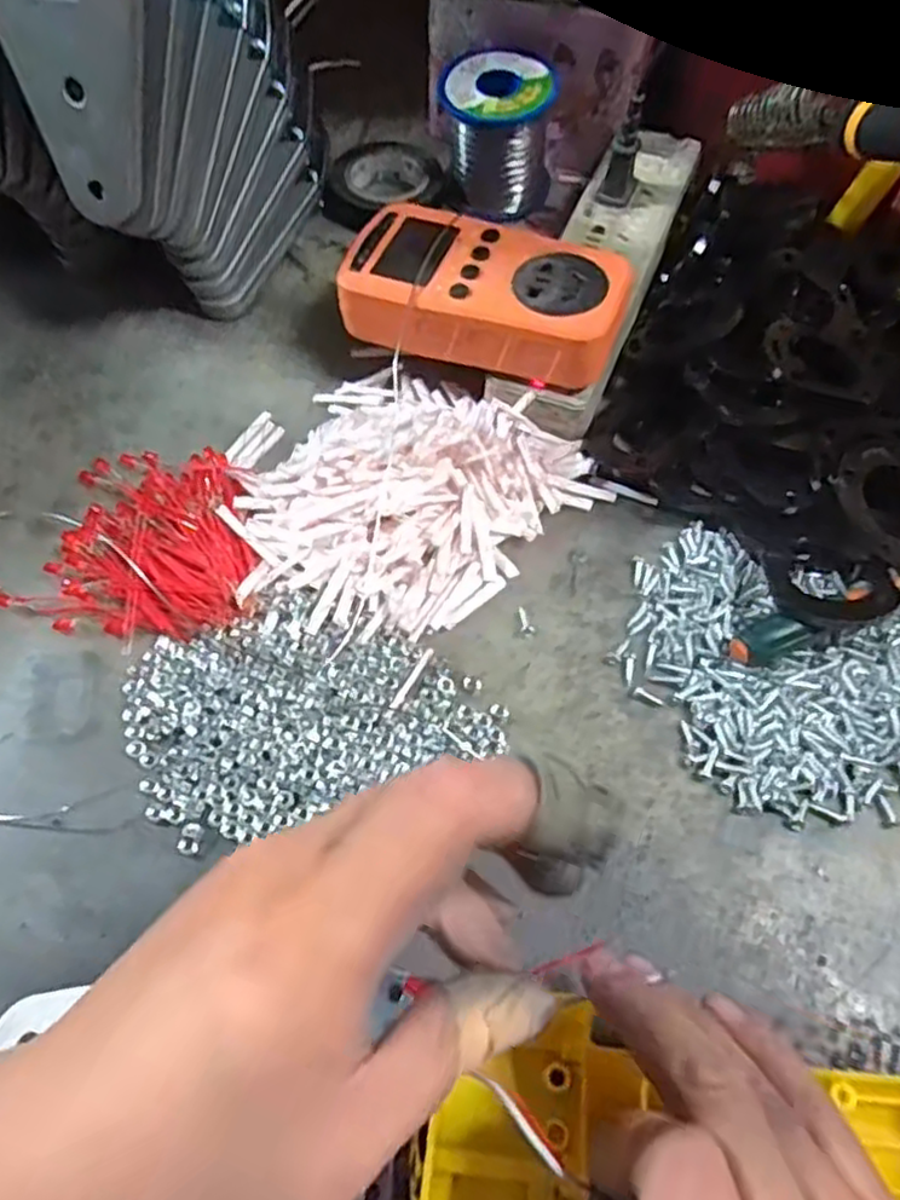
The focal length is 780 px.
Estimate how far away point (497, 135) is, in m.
0.43
